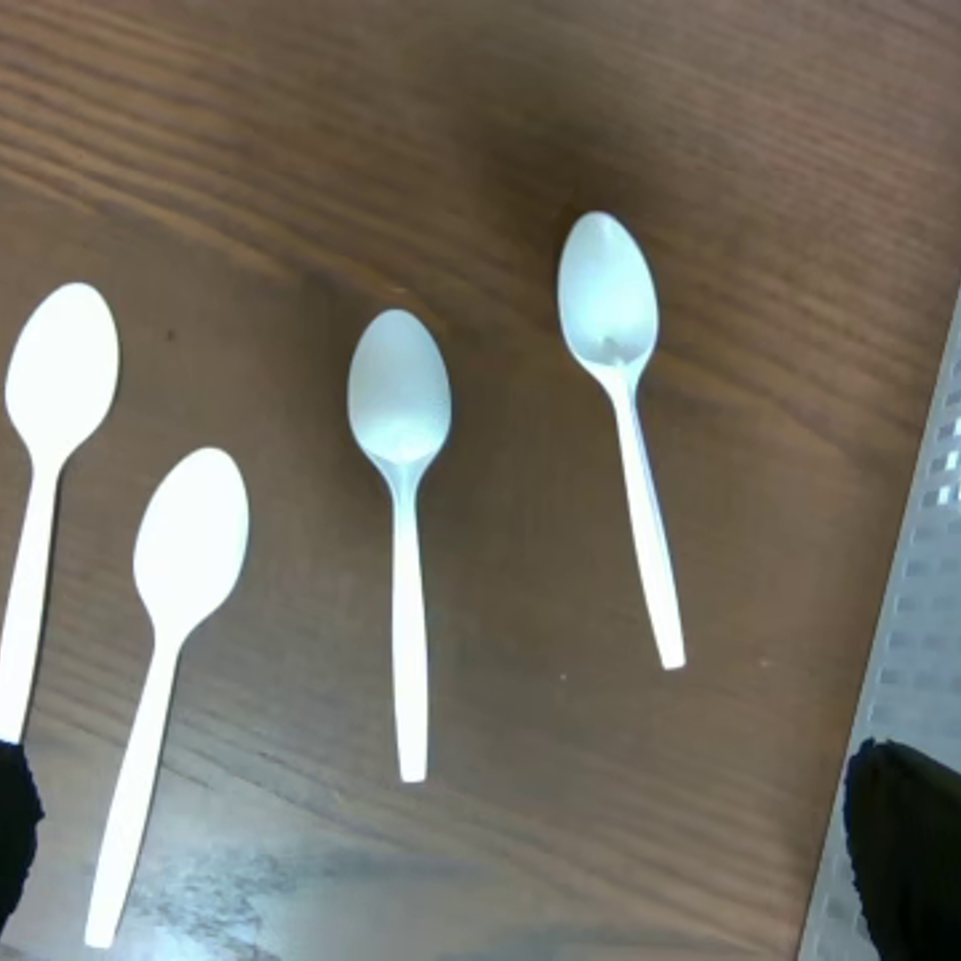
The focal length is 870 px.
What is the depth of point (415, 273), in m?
0.328
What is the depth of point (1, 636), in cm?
29.5
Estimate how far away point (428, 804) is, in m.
0.301
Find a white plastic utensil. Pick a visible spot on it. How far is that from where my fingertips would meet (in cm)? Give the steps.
Where the fingertips would meet: at (421, 789), depth ≈ 9.5 cm
White plastic utensil: at (604, 289), depth ≈ 32.2 cm
Forward = object depth − fingertip depth = 32.2 − 9.5 = 22.7 cm
Right of the fingertips ≈ 6.6 cm
Down from the fingertips ≈ -10.5 cm
Straight-line distance = √(forward² + right² + down²) = √(22.7² + 6.6² + (-10.5)²) = 25.9 cm
